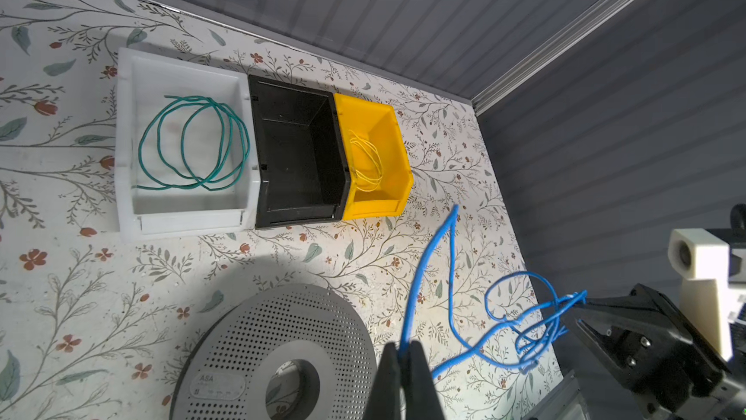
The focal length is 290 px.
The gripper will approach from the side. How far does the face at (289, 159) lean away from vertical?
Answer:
89 deg
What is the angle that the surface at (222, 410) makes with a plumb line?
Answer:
88 deg
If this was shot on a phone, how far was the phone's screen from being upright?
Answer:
52 deg
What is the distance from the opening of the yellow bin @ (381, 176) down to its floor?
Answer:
73 mm
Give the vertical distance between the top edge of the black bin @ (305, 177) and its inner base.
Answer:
76 mm
